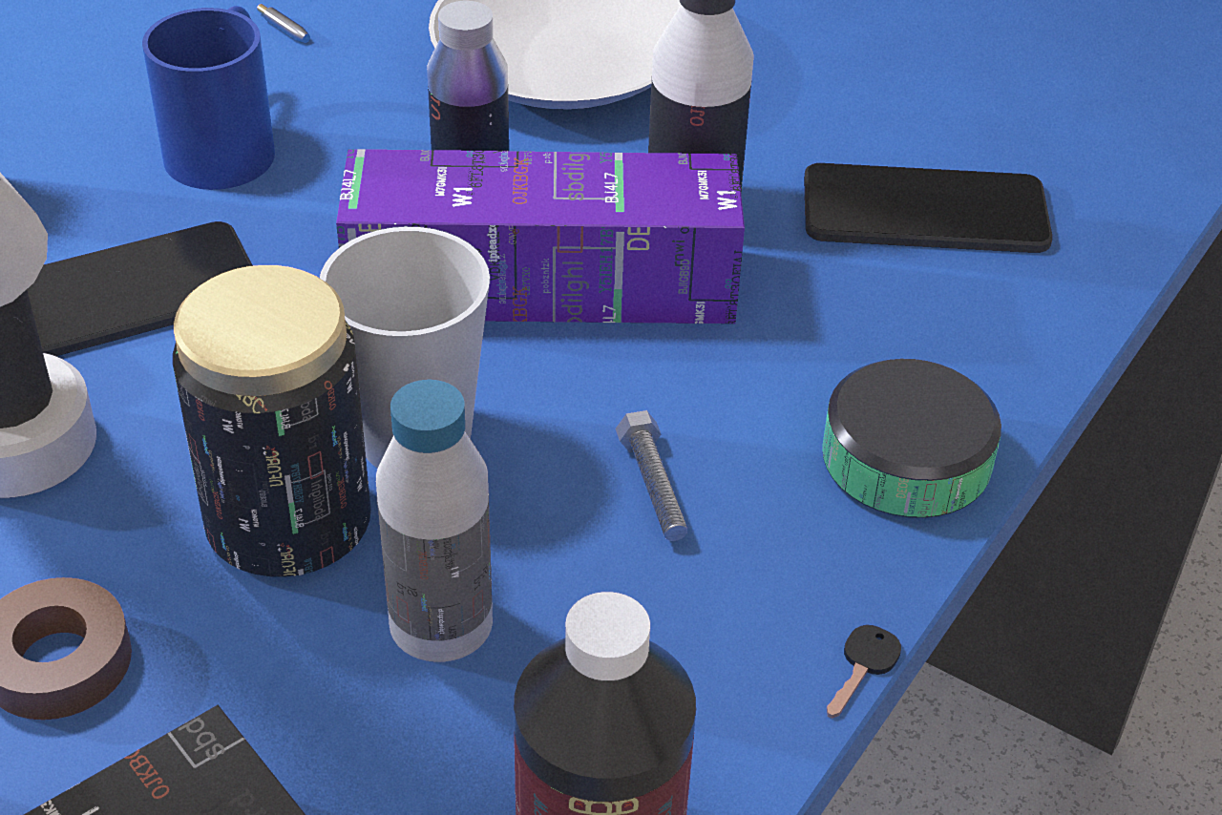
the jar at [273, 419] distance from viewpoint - 77.6 cm
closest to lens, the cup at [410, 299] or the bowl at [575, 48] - the cup
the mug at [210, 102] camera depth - 102.5 cm
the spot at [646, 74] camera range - 114.6 cm
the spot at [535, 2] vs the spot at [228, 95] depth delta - 17.5 cm
